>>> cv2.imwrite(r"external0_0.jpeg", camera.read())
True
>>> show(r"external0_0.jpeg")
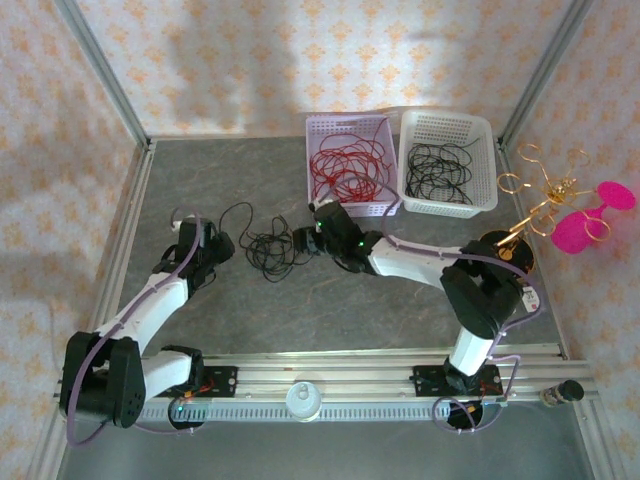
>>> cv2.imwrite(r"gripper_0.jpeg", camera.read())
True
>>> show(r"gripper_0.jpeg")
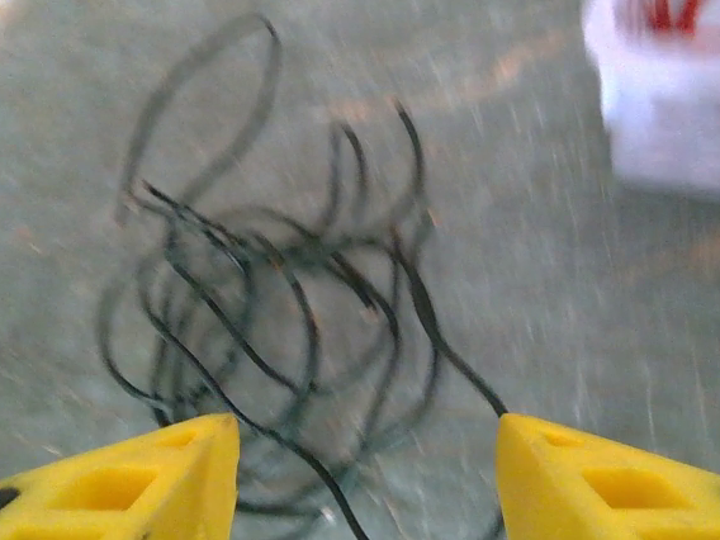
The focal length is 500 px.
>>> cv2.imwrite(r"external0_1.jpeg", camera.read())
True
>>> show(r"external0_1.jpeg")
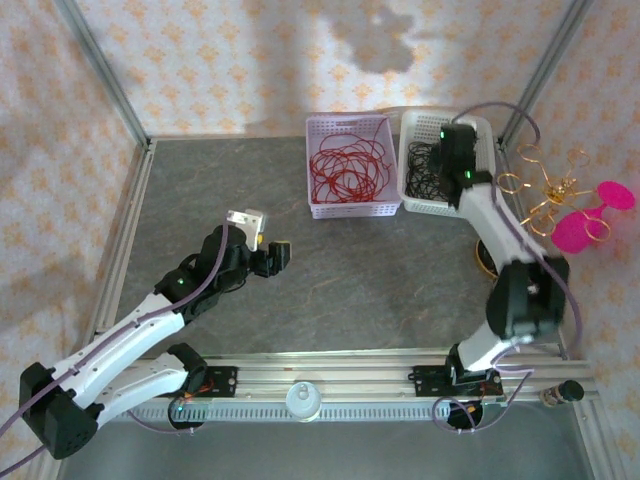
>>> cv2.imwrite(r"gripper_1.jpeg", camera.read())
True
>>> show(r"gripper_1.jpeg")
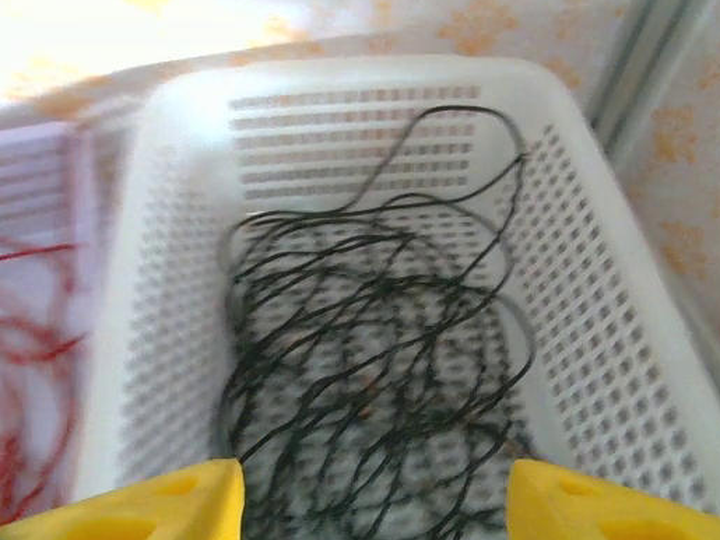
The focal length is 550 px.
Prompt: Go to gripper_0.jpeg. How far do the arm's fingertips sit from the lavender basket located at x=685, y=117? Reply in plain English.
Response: Around 11.7 cm to the lavender basket located at x=685, y=117.

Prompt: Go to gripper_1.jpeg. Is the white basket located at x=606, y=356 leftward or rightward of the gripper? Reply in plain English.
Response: Pretty sure it's right.

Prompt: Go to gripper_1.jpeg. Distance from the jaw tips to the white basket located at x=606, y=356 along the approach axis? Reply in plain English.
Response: The white basket located at x=606, y=356 is 17.7 cm ahead.

